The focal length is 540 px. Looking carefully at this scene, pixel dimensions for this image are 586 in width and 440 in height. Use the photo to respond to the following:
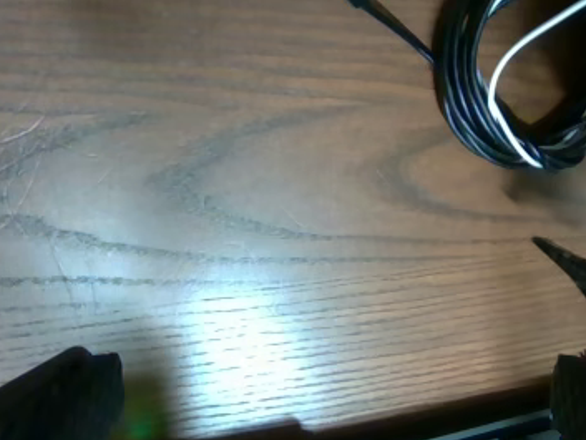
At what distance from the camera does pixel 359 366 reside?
0.333 meters

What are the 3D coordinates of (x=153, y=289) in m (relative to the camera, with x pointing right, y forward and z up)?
(-0.070, 0.286, -0.035)

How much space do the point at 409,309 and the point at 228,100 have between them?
0.166 meters

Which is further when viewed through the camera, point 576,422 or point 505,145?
point 505,145

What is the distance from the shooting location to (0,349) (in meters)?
0.276

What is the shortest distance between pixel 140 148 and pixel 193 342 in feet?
0.356

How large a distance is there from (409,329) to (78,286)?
18.9 centimetres

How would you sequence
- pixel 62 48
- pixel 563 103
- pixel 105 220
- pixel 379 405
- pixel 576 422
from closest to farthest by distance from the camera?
1. pixel 576 422
2. pixel 62 48
3. pixel 105 220
4. pixel 563 103
5. pixel 379 405

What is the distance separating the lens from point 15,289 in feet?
0.883

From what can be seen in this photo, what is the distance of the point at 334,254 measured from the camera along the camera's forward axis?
0.306 metres

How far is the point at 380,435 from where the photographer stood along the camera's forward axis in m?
0.349

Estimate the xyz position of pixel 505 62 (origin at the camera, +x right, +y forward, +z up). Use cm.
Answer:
(11.7, 28.4, 8.7)

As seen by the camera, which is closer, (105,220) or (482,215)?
(105,220)

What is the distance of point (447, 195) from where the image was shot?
313 millimetres

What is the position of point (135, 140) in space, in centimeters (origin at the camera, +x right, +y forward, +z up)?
(-7.4, 26.2, 3.8)

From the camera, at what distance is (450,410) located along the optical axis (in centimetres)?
36.3

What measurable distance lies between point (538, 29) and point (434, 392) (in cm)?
23.5

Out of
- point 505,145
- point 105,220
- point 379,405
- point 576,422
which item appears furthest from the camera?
point 379,405

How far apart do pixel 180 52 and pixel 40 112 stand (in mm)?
67

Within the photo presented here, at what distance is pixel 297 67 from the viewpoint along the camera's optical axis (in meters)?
0.270

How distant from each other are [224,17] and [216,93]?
3.6 cm

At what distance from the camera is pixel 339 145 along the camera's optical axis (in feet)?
0.943

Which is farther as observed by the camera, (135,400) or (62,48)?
(135,400)
